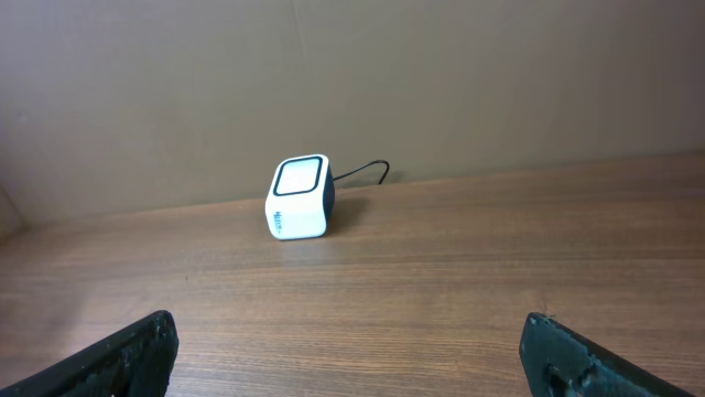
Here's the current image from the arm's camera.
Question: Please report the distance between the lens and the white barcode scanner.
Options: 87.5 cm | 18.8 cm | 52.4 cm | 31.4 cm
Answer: 52.4 cm

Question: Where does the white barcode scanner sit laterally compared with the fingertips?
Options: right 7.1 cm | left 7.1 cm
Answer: left 7.1 cm

